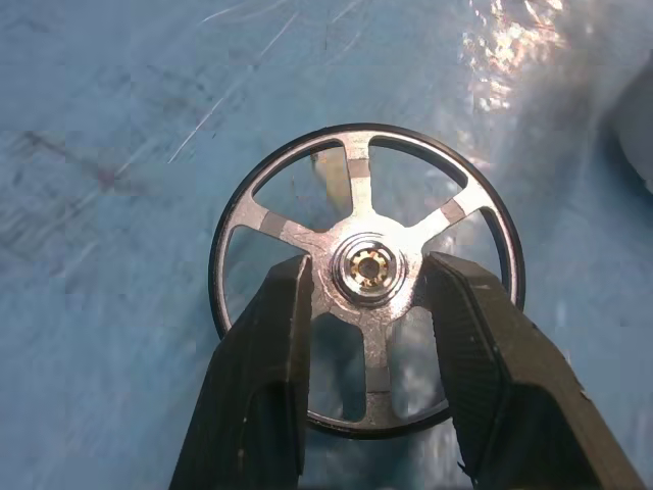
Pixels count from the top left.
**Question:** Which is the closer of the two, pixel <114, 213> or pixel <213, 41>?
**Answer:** pixel <114, 213>

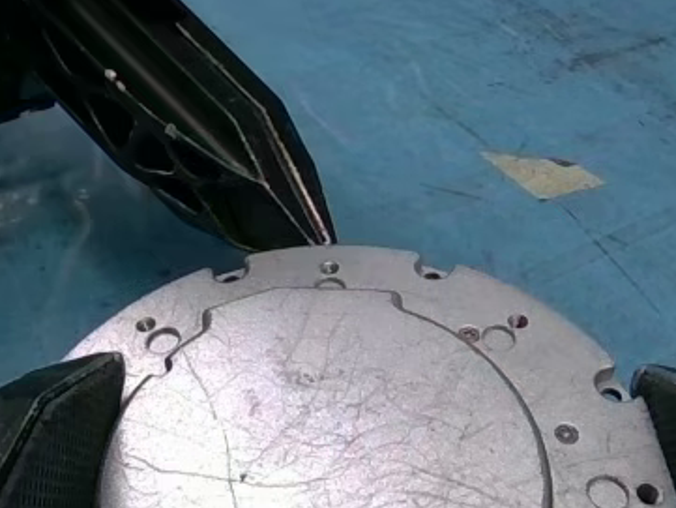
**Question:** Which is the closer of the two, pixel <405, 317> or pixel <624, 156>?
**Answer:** pixel <405, 317>

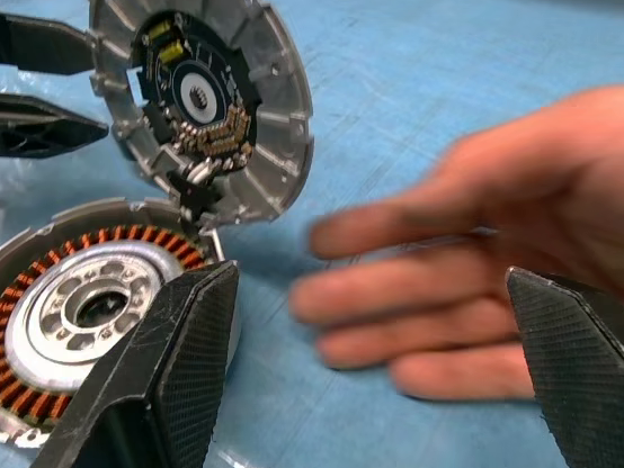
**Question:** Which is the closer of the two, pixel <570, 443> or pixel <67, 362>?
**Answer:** pixel <570, 443>

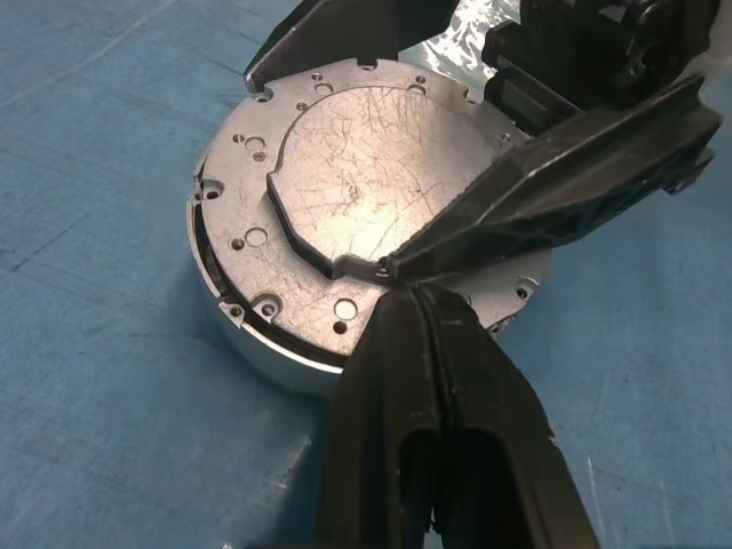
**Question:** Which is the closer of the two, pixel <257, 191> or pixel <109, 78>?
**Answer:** pixel <257, 191>

